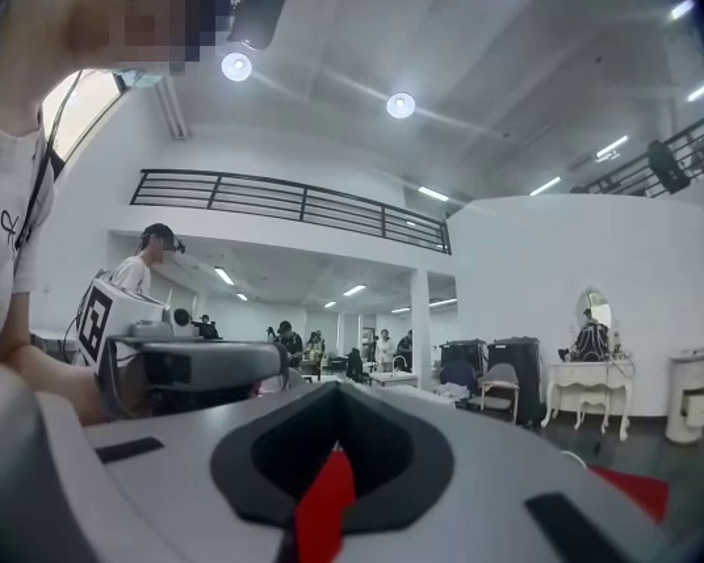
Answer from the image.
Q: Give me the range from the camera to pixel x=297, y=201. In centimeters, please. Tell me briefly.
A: Its depth is about 295cm.
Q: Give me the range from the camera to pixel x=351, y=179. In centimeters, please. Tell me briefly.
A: Its depth is about 338cm.
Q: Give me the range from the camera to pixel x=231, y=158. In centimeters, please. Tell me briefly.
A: Its depth is about 275cm.
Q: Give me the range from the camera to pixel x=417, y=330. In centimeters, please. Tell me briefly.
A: Its depth is about 311cm.
